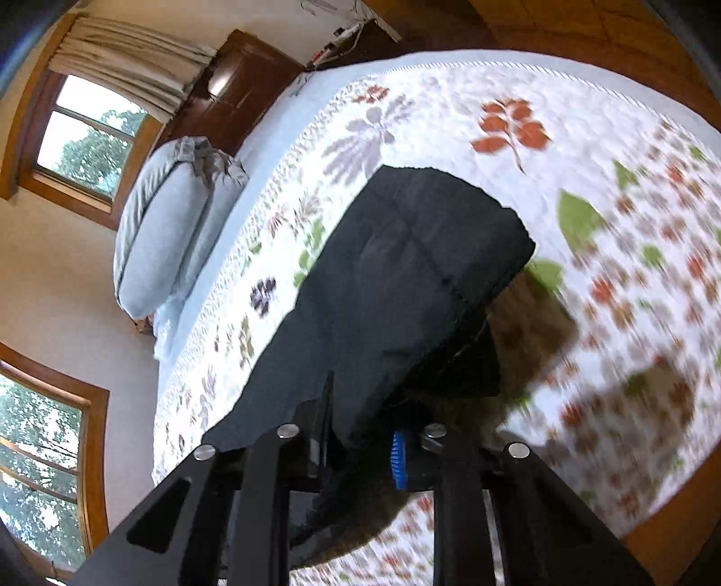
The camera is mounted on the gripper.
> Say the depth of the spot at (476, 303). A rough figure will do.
72 mm
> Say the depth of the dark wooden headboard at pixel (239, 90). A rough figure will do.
1269 mm
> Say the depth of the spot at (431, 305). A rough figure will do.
76 mm
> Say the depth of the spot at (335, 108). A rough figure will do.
445 mm
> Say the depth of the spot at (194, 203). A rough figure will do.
822 mm
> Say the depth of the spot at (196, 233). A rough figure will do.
903 mm
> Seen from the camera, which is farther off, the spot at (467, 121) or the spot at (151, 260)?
the spot at (151, 260)
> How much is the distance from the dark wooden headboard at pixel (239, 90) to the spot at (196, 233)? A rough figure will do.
1201 mm
